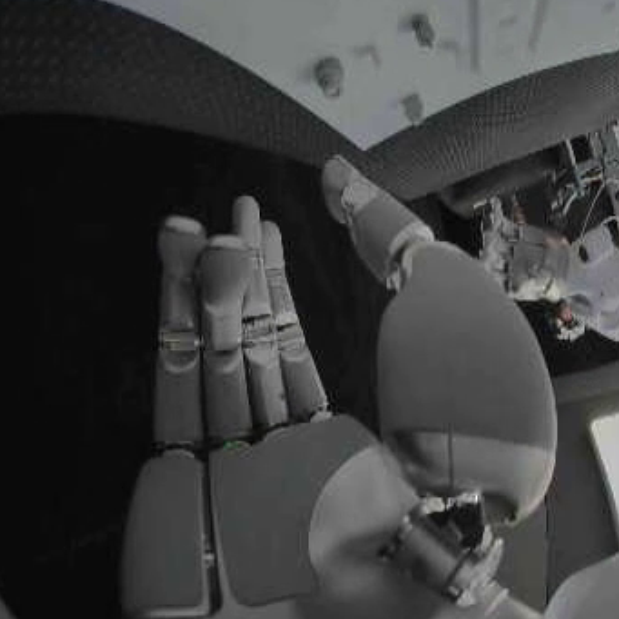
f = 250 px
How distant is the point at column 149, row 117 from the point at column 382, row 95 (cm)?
Around 21.6 cm.

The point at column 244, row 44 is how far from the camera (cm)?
About 11.8 cm.

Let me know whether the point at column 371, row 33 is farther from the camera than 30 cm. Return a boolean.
false

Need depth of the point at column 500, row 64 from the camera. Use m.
Roughly 0.149 m.

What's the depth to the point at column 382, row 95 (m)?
It's roughly 0.200 m from the lens.

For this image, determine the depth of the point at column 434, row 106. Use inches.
The camera is 9.0 in from the point at column 434, row 106.

